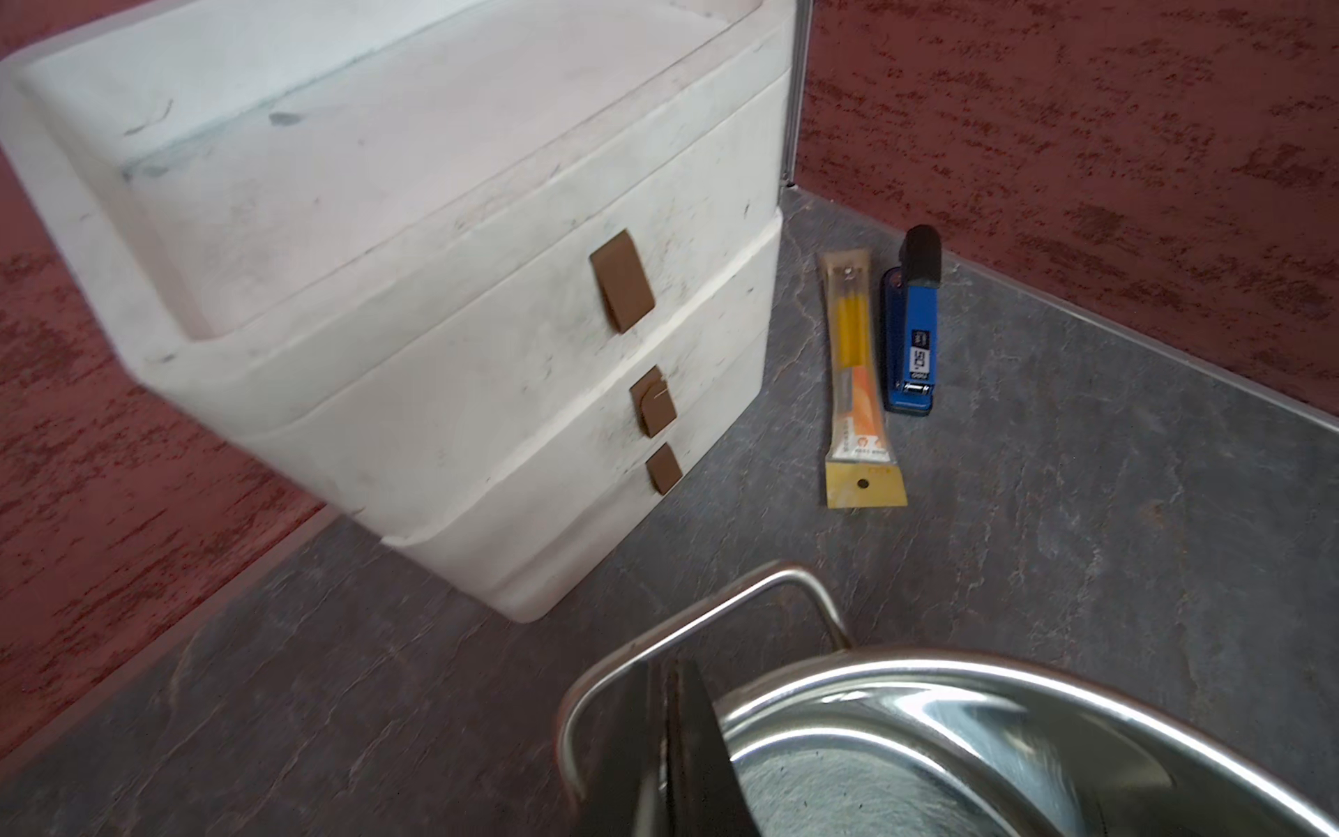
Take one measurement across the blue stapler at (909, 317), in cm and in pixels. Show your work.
True span ≈ 15.2 cm
Edge pixels: (906, 412), (913, 227)
Span in pixels = √((913 - 906)² + (412 - 227)²) = 185 px
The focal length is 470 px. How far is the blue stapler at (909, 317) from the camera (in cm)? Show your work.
Distance from the camera = focal length × true span / span in pixels = 470 × 15.2 / 185 = 38.6 cm
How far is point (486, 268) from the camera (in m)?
0.152
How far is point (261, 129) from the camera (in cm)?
20.9
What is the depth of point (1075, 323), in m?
0.407
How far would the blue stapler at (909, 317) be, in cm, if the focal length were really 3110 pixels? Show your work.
Distance from the camera = focal length × true span / span in pixels = 3110 × 15.2 / 185 = 255.5 cm
